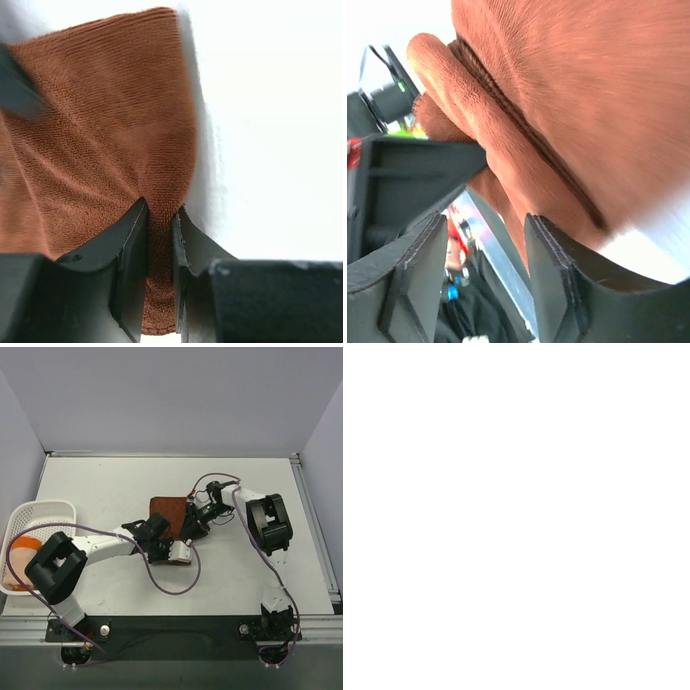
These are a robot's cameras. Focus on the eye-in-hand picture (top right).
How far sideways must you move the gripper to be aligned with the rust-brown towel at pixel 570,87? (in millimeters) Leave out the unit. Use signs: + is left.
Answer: -32
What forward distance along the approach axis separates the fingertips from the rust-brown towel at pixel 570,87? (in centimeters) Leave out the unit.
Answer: 1.4
